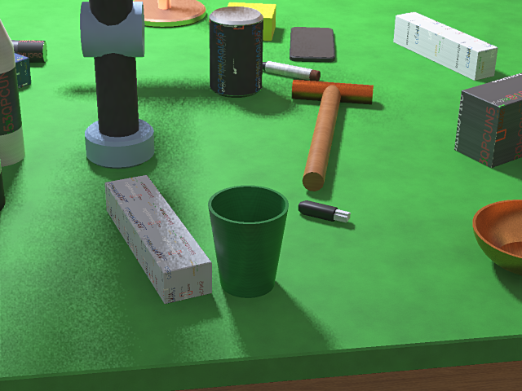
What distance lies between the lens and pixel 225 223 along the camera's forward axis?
870 millimetres

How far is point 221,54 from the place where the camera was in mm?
1317

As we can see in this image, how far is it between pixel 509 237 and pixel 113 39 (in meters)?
0.479

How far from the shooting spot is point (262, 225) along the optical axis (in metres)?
0.866

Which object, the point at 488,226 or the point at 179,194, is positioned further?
the point at 179,194

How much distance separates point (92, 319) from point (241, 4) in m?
0.841

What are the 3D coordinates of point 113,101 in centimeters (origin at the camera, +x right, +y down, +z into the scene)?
(-17.0, -10.9, 112.0)

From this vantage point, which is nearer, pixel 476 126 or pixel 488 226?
pixel 488 226

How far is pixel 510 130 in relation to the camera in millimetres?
1155

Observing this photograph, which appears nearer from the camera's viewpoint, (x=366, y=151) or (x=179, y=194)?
(x=179, y=194)

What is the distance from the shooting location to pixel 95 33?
3.524 ft

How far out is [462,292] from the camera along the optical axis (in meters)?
0.929

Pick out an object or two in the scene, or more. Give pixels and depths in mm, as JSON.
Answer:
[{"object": "hammer", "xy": [325, 121], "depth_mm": 1215}, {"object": "can", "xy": [236, 51], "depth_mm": 1309}]

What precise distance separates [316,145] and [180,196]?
0.180 m

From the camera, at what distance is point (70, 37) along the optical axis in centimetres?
155.6

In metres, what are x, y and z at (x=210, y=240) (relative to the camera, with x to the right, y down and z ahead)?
(-0.053, 0.047, 1.005)

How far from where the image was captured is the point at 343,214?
1036 millimetres

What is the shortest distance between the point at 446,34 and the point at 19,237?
2.472 feet
